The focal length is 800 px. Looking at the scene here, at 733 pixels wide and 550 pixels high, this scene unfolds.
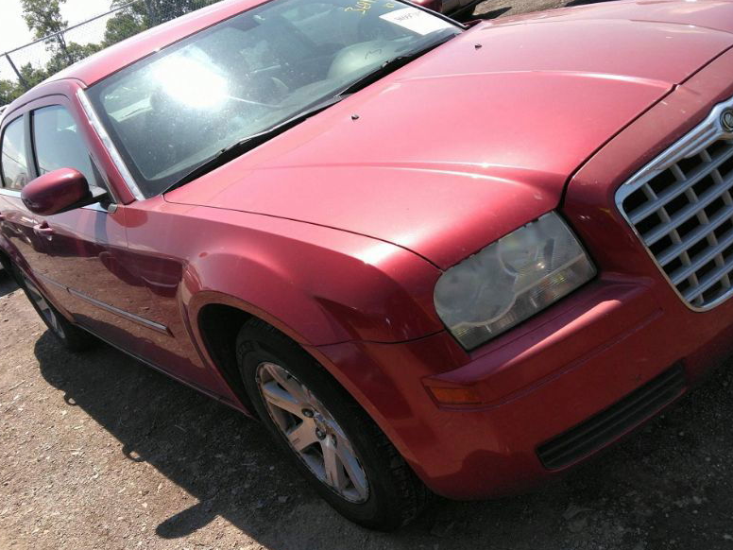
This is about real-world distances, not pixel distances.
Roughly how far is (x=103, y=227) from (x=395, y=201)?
164 centimetres

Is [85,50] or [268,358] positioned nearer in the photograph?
[268,358]

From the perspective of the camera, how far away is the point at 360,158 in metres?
2.49

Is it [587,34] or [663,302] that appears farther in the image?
[587,34]

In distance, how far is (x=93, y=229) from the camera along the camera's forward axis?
344cm

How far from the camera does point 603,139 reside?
2.11 meters

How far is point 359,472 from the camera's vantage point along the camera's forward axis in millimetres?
2502

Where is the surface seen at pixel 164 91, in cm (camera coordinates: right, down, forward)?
(-84, -76, 333)

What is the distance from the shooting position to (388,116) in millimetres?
2738

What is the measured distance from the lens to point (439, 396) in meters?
2.01

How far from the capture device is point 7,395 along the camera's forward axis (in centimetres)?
550

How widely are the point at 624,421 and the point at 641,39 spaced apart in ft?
4.30

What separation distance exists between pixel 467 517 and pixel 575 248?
1071 millimetres

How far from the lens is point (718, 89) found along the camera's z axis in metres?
2.25

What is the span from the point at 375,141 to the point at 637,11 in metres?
1.25

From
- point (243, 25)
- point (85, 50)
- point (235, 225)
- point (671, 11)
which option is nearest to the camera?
point (235, 225)

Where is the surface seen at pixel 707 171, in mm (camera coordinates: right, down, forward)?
(906, -275, 2104)

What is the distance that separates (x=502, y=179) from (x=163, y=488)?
91.1 inches

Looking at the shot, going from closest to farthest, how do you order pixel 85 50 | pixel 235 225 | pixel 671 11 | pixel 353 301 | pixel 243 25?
pixel 353 301 < pixel 235 225 < pixel 671 11 < pixel 243 25 < pixel 85 50

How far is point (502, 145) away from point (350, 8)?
1.98m

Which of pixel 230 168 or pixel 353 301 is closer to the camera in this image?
pixel 353 301

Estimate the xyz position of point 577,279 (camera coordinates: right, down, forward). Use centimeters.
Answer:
(55, 1, 205)

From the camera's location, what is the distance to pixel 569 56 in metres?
2.66
